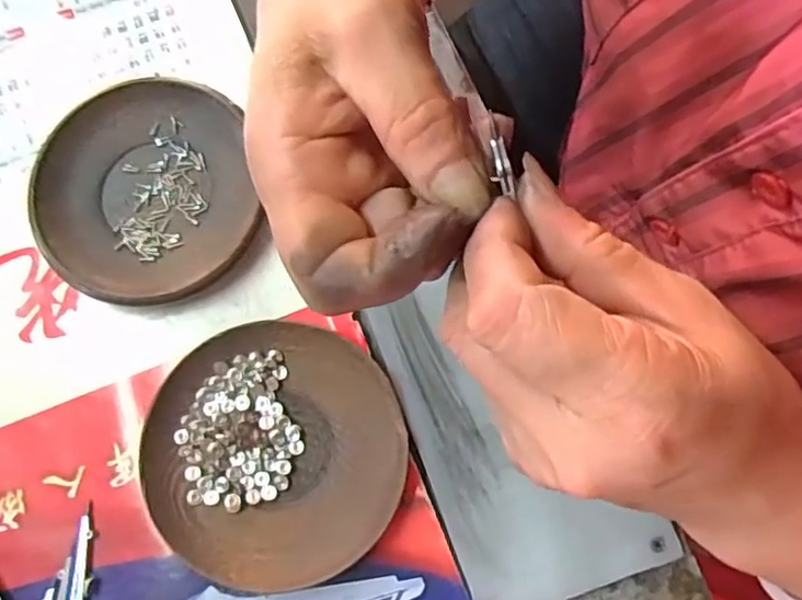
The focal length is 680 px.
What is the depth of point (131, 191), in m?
0.33
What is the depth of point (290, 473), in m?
0.30
